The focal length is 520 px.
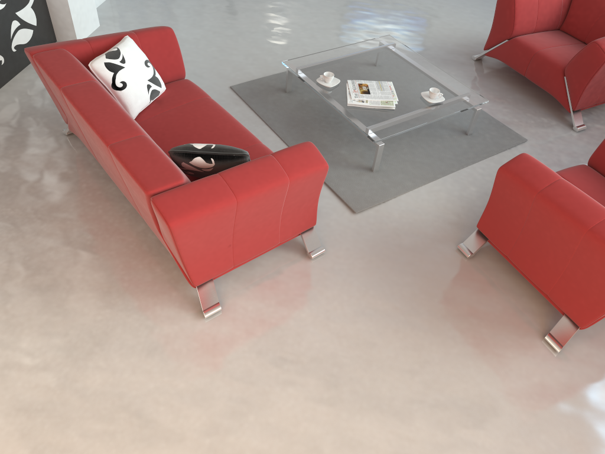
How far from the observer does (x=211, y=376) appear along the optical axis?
2.49 metres

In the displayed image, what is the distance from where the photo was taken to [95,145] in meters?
2.81

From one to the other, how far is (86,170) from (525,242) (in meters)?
2.74

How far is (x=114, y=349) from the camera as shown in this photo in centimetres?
255

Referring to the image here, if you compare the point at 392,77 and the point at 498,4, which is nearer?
the point at 392,77

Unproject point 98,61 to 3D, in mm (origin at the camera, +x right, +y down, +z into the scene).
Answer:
(-1195, -966, 3067)

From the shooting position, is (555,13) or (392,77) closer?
(392,77)

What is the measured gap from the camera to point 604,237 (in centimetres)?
238

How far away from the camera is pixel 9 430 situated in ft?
7.37

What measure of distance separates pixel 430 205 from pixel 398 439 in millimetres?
1619

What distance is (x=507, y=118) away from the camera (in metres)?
4.29

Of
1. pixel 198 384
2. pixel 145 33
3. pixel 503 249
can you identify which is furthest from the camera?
pixel 145 33

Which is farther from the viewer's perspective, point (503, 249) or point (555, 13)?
point (555, 13)

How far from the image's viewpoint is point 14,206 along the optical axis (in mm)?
3166

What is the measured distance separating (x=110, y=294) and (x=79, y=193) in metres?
0.86

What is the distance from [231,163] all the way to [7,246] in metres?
1.43

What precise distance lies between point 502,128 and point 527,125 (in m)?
0.25

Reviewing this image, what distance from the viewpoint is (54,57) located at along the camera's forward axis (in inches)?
118

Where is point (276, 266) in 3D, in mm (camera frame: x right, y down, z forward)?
(-147, 225, 3000)

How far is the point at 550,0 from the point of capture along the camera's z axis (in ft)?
14.9

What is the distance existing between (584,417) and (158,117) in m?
2.86

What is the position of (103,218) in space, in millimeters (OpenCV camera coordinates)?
(-1200, -52, 3154)

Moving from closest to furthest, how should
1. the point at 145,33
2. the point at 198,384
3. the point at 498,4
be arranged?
the point at 198,384 → the point at 145,33 → the point at 498,4
